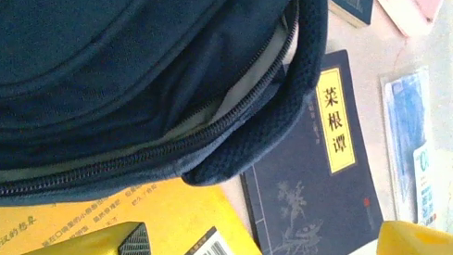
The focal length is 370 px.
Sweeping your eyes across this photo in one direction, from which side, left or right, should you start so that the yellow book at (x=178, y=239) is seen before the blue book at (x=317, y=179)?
left
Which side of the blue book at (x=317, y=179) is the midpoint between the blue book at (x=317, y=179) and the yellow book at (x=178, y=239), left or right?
left
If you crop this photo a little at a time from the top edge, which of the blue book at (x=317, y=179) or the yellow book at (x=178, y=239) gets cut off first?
the blue book
